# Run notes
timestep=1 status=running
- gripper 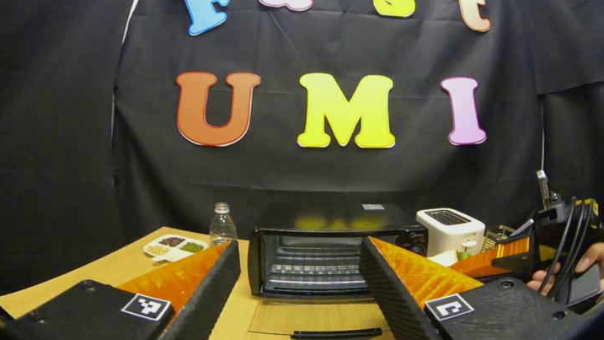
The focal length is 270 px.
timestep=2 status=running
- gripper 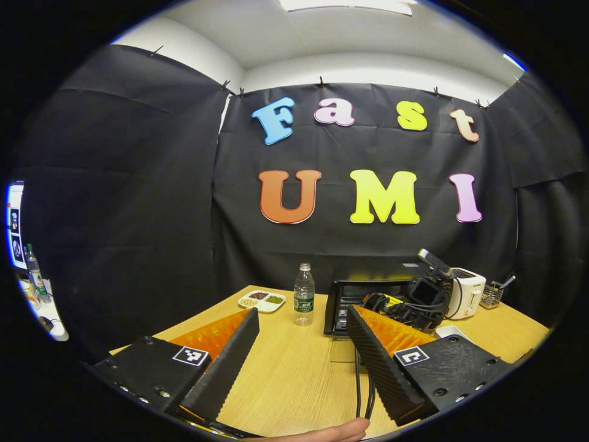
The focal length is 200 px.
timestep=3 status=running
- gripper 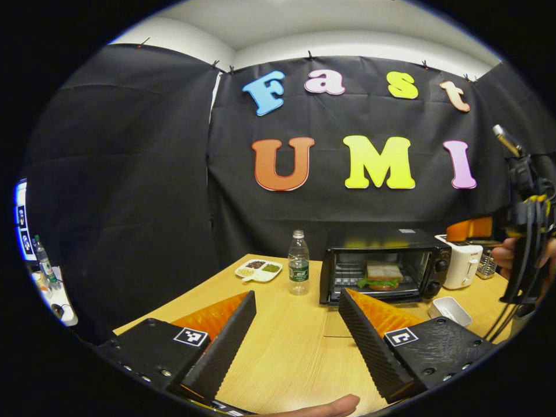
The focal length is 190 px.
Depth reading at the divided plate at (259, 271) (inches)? About 24.2 inches
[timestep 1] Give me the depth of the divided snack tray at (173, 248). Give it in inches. About 24.9 inches
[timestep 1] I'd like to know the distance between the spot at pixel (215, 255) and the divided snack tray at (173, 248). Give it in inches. About 23.9 inches
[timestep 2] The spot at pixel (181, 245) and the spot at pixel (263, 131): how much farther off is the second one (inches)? About 8.0 inches
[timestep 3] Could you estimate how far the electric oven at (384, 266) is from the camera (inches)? About 18.2 inches
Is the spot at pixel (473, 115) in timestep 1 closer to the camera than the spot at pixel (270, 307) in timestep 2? No
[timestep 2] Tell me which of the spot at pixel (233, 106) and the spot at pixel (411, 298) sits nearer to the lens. The spot at pixel (411, 298)
